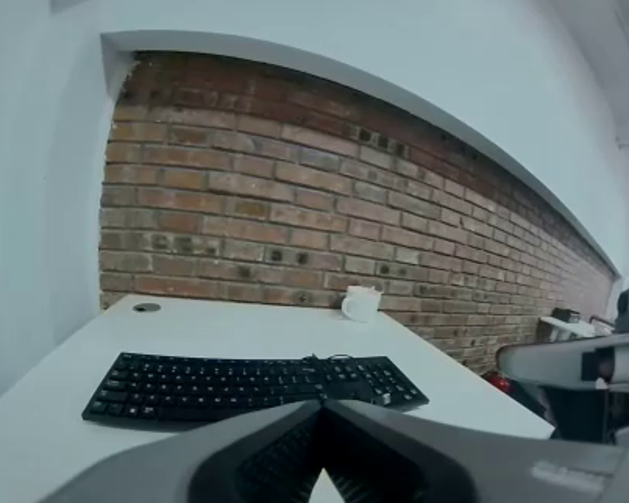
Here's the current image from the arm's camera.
farther from camera (the surface at 334,125 vs the keyboard at pixel 247,383) = the surface at 334,125
more distant: the surface at 239,216 or the surface at 434,316 = the surface at 434,316
sensor-to-surface at 422,206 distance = 31.0 in
the surface at 320,297 distance to camera = 27.8 in
the surface at 284,324 depth (from camera) = 21.1 in
